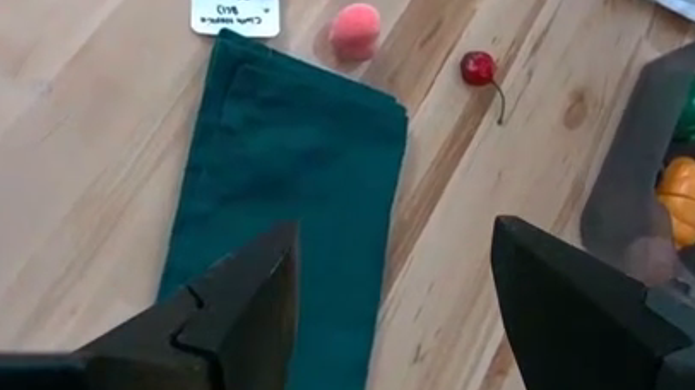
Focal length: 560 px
Assuming the lens faces south, is the white tag @ (235, 4) west or east of the pink peach? -> east
Would a block dropped immediately to the image-right of the pink peach crowd the space between the pink peach and the white tag @ (235, 4)? -> no
